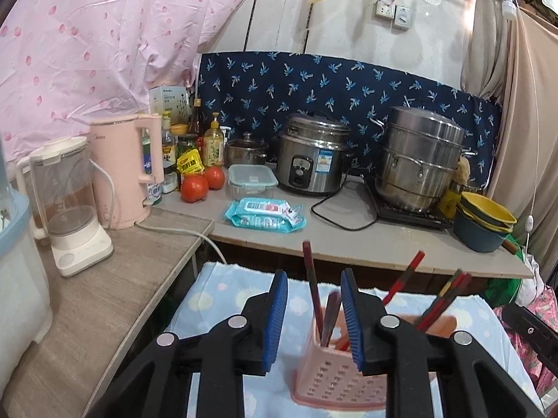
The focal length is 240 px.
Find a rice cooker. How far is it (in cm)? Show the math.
Location: (313, 157)
Endpoints: (308, 194), (318, 116)
Size in the image = √((318 - 308)² + (194 - 116)²) = 79 px
Physical size ≈ 26.1 cm
Distance from the camera = focal length · physical size / size in the image = 240 · 26.1 / 79 = 79.3 cm
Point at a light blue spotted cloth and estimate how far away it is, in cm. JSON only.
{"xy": [223, 284], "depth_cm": 42.4}
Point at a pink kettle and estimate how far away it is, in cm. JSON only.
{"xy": [115, 139], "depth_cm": 35.5}
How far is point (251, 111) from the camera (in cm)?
100.9
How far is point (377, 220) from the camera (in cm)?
76.9
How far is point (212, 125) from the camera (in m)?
0.84
